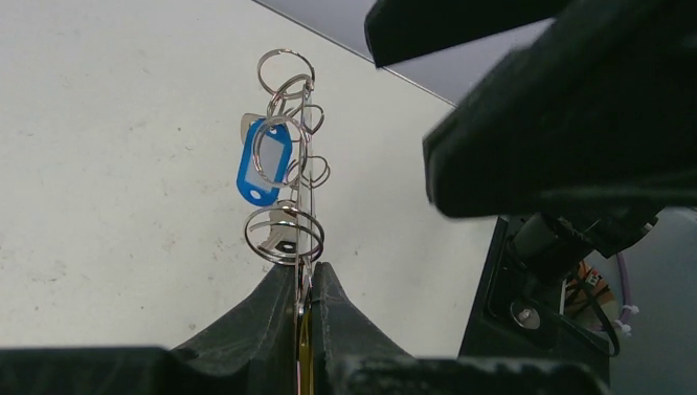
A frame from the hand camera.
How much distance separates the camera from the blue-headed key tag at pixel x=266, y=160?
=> 192 mm, roughly.
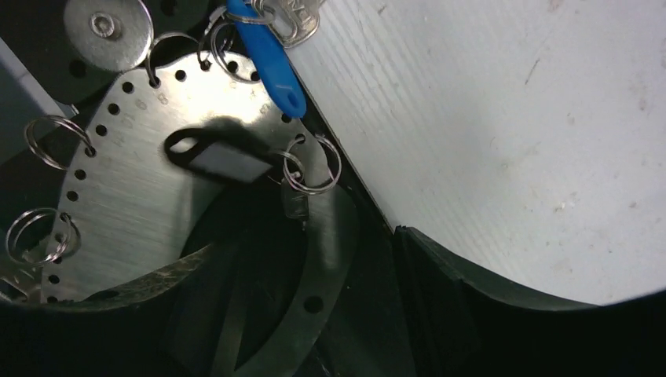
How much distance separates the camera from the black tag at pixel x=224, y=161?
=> 138 mm, roughly.
